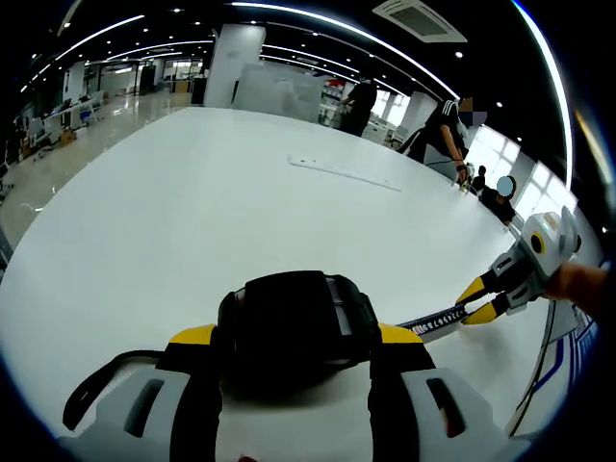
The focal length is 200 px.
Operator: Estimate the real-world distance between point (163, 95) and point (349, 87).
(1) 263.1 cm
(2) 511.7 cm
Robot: 2
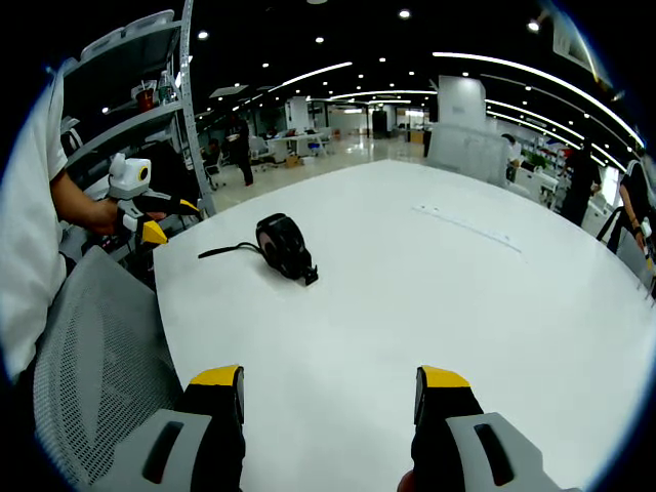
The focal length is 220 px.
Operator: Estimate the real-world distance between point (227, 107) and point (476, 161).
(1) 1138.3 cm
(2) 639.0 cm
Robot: 2
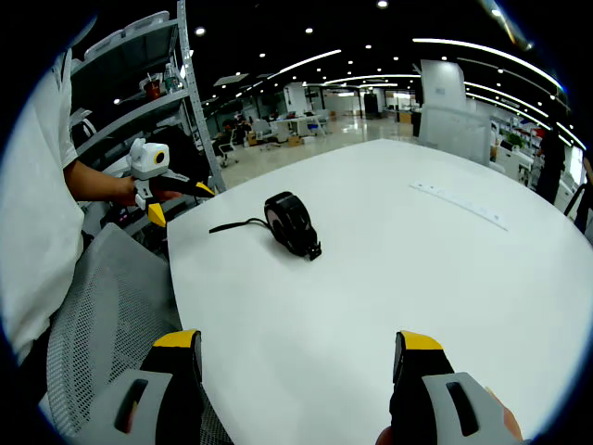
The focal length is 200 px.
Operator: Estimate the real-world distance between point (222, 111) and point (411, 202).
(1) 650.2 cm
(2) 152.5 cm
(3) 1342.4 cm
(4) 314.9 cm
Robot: 1
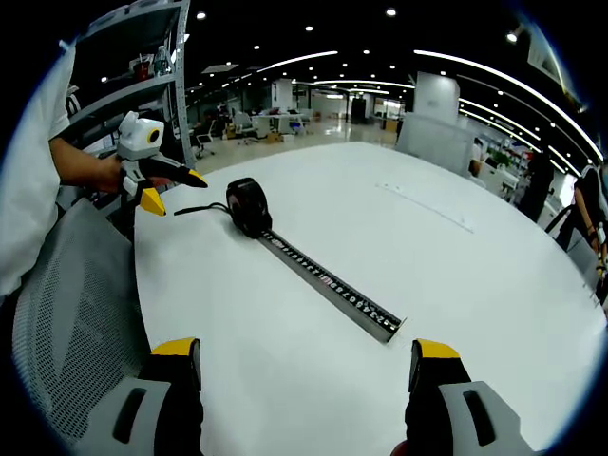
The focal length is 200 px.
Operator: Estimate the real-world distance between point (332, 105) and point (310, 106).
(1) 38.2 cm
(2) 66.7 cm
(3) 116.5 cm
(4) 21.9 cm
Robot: 2
